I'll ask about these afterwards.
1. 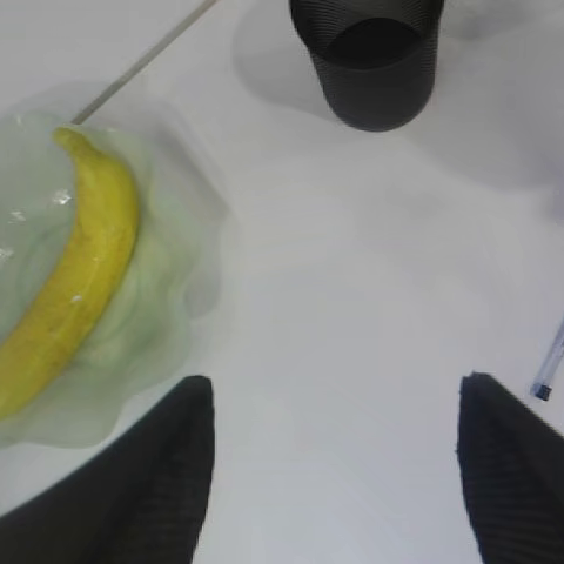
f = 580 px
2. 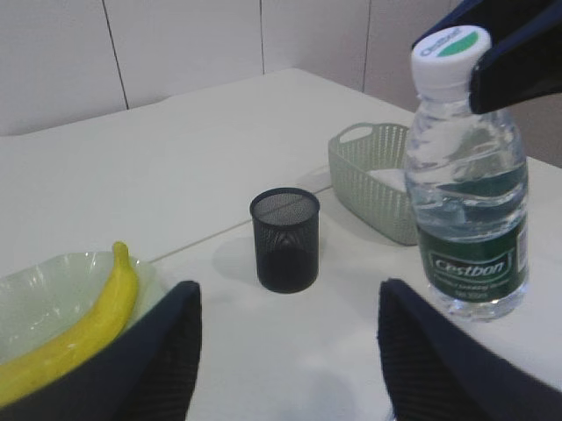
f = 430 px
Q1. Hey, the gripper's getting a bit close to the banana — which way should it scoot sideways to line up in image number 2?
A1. left

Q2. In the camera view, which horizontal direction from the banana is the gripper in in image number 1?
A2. right

